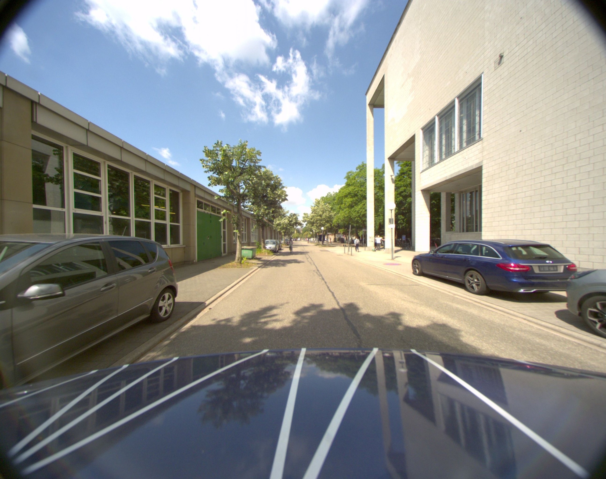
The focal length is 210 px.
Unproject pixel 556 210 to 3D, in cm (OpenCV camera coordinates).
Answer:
(809, -99, 684)

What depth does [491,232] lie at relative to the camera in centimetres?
916

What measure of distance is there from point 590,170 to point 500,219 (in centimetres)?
295

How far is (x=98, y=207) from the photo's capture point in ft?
28.9

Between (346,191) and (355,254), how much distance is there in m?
16.4

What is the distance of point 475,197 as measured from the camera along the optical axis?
13.7 m

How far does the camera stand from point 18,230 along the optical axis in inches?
186

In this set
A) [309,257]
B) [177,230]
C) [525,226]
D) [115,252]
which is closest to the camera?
[115,252]

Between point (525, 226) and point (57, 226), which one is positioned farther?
point (525, 226)

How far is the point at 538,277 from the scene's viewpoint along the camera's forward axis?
4819 millimetres

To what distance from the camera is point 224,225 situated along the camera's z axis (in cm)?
1984

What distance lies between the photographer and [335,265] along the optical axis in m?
13.0

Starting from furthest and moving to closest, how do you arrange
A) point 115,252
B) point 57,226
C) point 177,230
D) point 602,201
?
point 177,230 > point 57,226 > point 602,201 > point 115,252

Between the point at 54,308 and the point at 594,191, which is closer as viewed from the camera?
the point at 54,308

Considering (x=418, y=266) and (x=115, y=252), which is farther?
(x=418, y=266)

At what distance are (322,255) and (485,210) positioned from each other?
1357 centimetres

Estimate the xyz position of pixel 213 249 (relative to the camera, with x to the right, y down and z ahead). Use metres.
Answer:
(-7.12, 0.63, 16.64)

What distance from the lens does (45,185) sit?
23.4ft

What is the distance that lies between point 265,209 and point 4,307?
1947 cm

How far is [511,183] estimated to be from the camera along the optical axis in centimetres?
830

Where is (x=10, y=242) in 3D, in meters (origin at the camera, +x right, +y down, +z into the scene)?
(-6.33, 0.01, 4.58)

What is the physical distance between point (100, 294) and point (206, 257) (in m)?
13.5

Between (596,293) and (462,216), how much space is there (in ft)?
44.7
